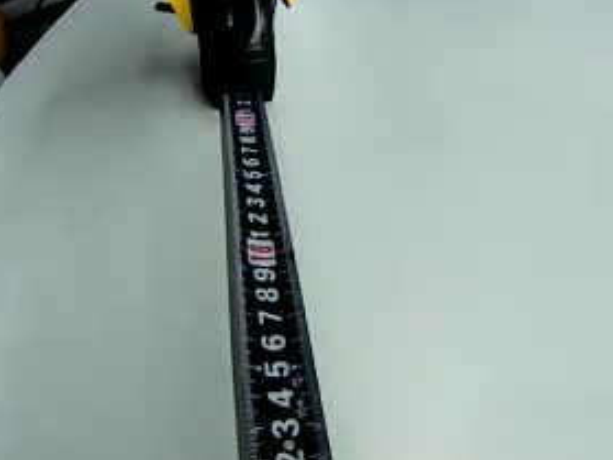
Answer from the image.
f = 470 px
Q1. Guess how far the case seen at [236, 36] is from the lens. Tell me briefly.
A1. 0.244 m from the camera.

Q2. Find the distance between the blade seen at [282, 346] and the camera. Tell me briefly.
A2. Approximately 0.139 m.

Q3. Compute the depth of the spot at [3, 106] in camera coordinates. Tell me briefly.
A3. Close to 0.312 m.

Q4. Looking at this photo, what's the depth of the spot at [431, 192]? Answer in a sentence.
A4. The camera is 0.211 m from the spot at [431, 192].

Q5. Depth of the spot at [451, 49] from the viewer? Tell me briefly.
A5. Estimated at 0.331 m.

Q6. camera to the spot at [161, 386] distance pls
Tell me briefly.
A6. Roughly 0.146 m.

